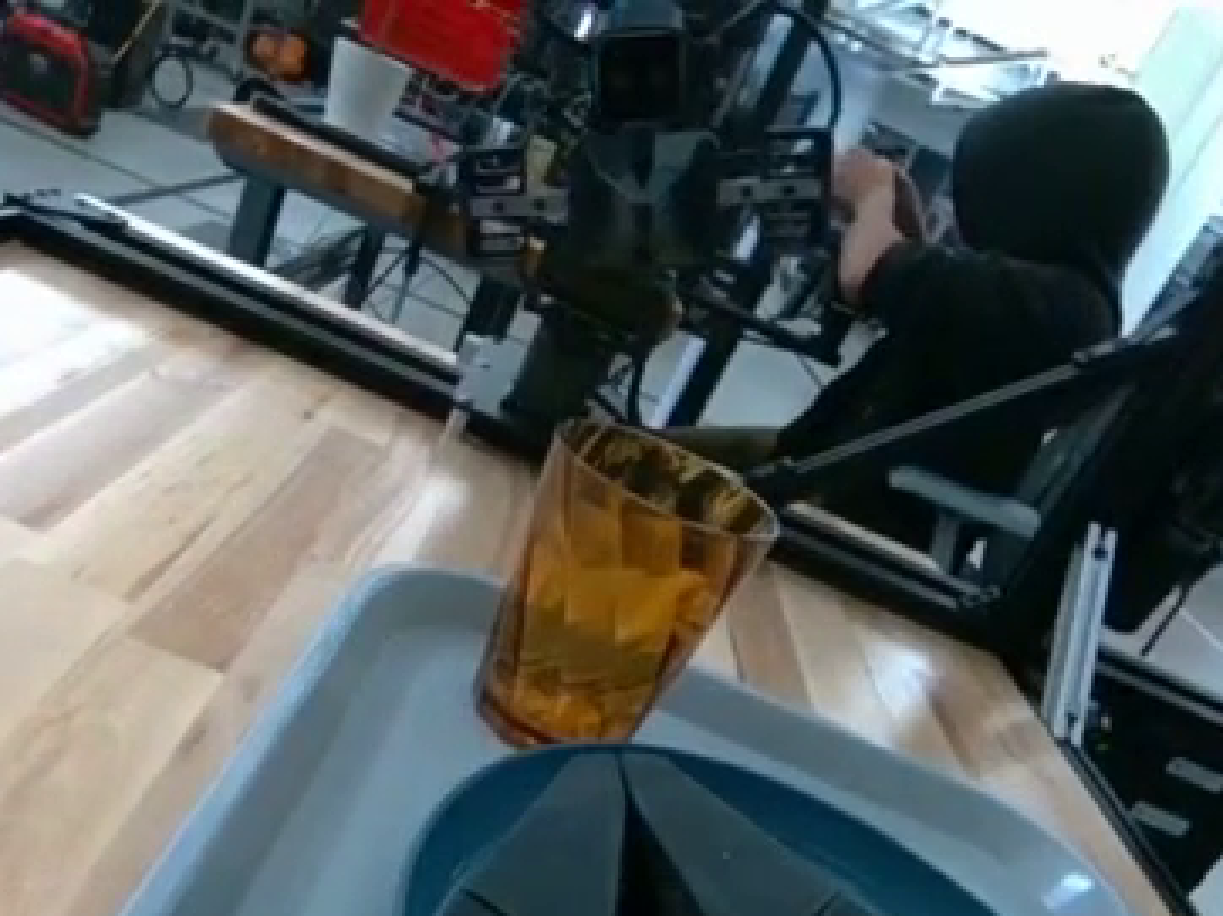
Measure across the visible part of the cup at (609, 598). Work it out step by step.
True span ≈ 8.0 cm
Endpoints: (514, 566), (706, 631)
Span in the image = sqrt((706 - 514)^2 + (631 - 566)^2) = 203 px
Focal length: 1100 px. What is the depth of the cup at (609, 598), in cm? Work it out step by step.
Distance = focal length * true span / span in the image = 1100 * 8.0 / 203 = 43.3 cm
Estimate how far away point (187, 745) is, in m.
0.36
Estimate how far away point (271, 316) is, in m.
0.73
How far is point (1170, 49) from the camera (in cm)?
450.3
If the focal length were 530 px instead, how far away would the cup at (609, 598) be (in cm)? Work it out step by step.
Distance = focal length * true span / span in the image = 530 * 8.0 / 203 = 20.9 cm
